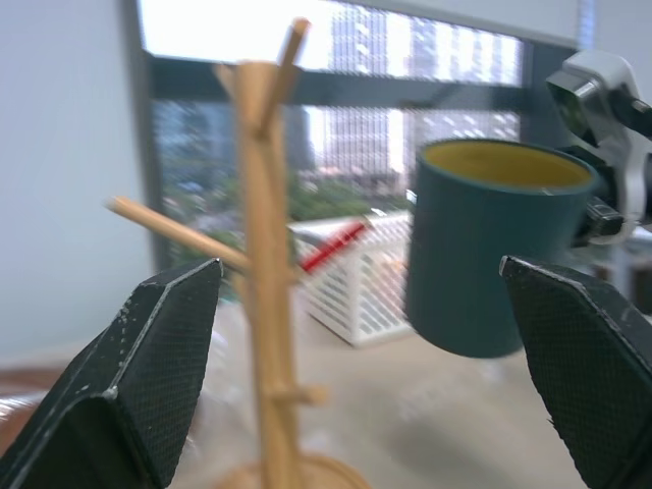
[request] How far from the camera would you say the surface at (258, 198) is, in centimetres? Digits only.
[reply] 19.4
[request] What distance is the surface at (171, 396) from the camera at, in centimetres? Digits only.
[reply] 7.0
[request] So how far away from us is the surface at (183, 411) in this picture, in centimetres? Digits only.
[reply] 7.5
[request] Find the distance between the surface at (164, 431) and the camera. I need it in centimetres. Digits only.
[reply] 6.7
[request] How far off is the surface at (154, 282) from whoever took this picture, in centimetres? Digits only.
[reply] 7.7
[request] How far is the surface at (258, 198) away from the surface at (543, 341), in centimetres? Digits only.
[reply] 14.2
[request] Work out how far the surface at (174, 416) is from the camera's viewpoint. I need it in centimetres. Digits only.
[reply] 7.1
